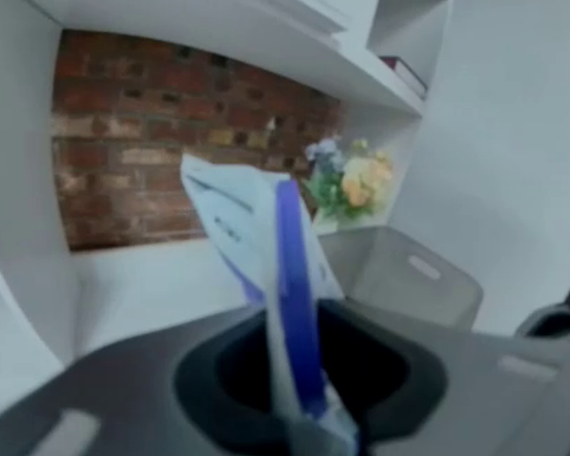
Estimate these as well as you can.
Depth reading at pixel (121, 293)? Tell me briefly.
The camera sees pixel (121, 293) at a depth of 40.1 centimeters.
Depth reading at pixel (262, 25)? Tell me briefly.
The camera sees pixel (262, 25) at a depth of 17.0 centimeters.
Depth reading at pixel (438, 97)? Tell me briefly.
The camera sees pixel (438, 97) at a depth of 34.7 centimeters.
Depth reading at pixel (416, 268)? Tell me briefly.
The camera sees pixel (416, 268) at a depth of 40.9 centimeters.
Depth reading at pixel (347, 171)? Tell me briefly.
The camera sees pixel (347, 171) at a depth of 43.3 centimeters.
